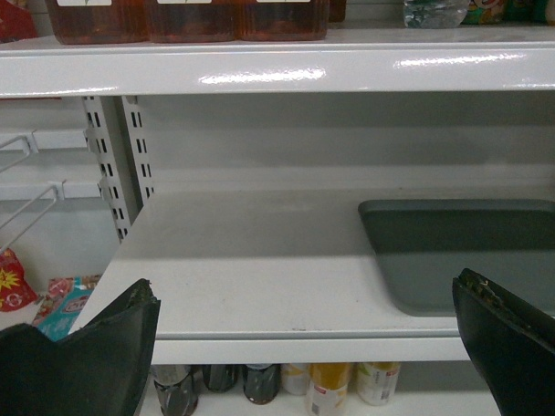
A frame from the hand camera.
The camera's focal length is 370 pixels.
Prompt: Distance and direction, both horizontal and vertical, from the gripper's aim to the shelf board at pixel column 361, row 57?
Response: right: 4.9 cm; up: 3.2 cm

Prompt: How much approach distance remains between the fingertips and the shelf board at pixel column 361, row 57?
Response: 16.7 cm

